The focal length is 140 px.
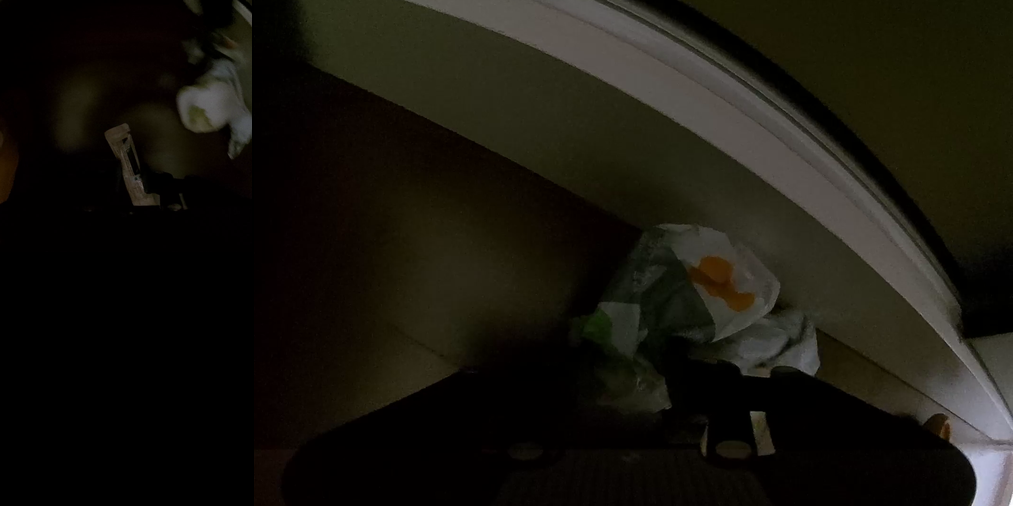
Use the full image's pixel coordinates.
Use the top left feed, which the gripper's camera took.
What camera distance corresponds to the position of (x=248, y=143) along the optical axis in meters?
0.185

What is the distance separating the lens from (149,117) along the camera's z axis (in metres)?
0.196

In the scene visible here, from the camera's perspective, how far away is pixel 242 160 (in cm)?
18.1

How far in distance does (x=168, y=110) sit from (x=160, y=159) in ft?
0.216

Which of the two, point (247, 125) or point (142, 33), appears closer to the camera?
point (247, 125)

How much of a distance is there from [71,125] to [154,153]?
11.7cm

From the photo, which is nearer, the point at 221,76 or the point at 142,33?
the point at 221,76

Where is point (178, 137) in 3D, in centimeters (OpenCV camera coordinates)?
(6.8, 1.5, 18.8)

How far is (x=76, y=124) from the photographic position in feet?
0.649

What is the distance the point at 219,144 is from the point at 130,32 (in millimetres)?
235

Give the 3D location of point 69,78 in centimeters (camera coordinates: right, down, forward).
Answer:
(-8.8, -7.4, 21.4)

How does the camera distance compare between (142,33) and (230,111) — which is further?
(142,33)

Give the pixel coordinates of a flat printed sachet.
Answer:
[129,162]

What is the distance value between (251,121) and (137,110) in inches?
6.67

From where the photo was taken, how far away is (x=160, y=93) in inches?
7.96

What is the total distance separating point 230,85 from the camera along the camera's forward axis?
0.517ft

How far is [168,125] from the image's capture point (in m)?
0.192

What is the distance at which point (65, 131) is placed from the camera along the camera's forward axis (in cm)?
19.7
